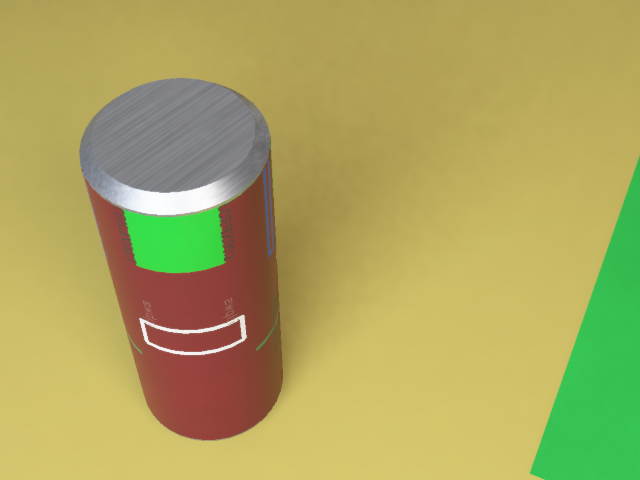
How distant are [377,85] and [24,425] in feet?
0.767

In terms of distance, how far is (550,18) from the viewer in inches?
20.06

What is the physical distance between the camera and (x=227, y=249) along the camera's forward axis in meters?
0.268

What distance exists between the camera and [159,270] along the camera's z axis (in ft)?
0.883

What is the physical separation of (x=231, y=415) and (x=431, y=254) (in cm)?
12.0

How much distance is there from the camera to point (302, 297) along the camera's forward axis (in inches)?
15.49

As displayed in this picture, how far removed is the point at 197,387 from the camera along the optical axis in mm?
318

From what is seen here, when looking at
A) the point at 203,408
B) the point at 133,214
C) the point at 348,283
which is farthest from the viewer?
the point at 348,283

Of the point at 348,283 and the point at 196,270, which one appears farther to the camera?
the point at 348,283

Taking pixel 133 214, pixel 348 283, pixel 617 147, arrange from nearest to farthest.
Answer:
pixel 133 214, pixel 348 283, pixel 617 147

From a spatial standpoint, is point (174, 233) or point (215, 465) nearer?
point (174, 233)

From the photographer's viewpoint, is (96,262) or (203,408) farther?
(96,262)

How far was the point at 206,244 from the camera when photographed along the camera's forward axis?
262 millimetres

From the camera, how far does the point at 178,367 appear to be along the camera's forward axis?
1.015ft

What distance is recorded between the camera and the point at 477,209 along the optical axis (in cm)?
42.4

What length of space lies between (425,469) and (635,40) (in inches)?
10.72

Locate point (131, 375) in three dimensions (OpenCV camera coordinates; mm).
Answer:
(-73, 52, 370)

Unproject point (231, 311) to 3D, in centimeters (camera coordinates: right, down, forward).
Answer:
(-2.7, 2.2, 29.1)

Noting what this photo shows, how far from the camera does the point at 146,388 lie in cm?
33.8

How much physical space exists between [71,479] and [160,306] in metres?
0.098

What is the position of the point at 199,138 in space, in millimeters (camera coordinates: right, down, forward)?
(-33, -28, 262)

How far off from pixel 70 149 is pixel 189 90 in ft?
0.622

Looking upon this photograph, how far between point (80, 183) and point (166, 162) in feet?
0.621
